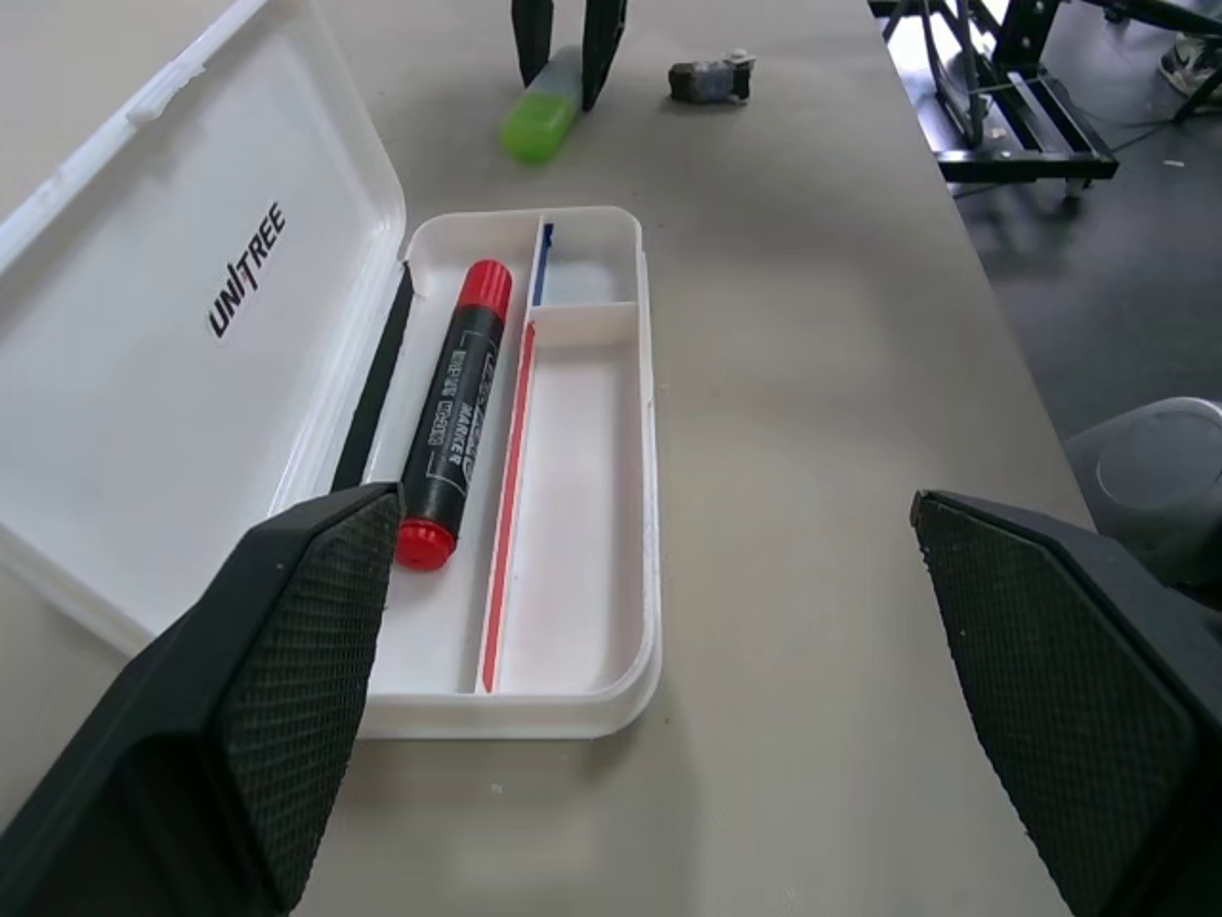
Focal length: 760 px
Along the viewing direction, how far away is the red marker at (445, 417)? 18 centimetres
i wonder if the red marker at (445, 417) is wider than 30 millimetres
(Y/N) N
